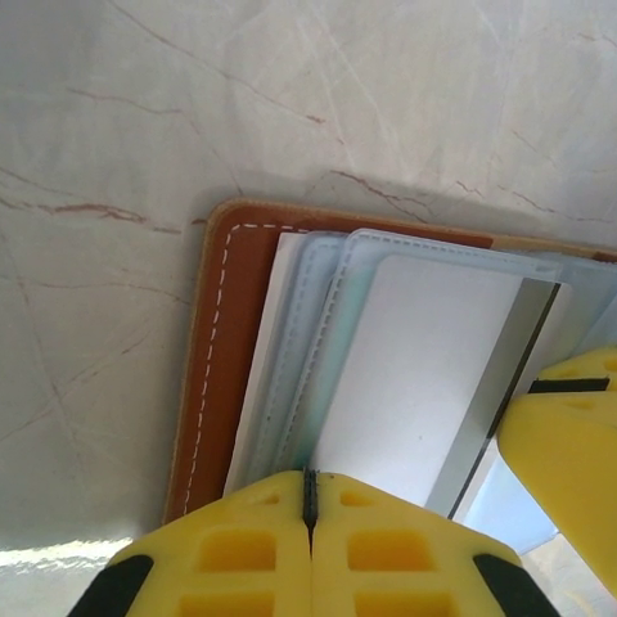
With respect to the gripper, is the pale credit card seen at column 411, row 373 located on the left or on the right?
Right

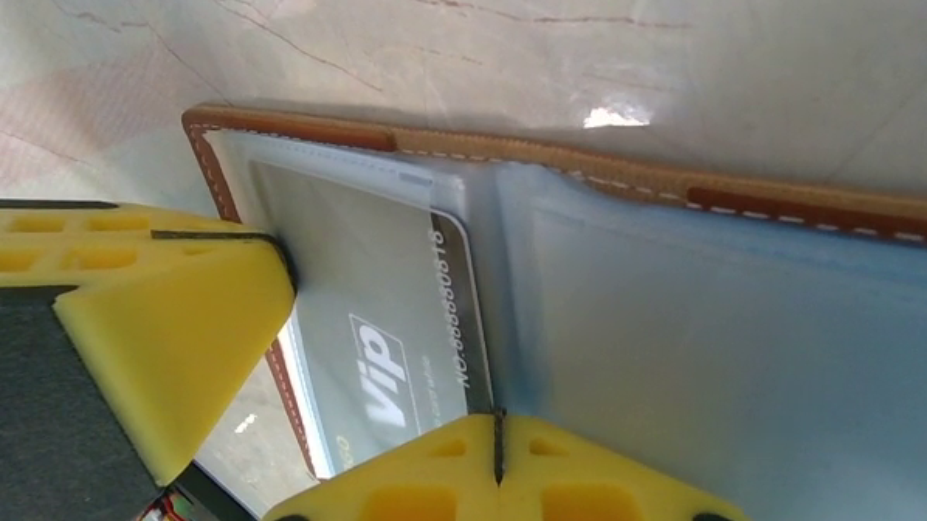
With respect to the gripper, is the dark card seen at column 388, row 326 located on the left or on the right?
Left

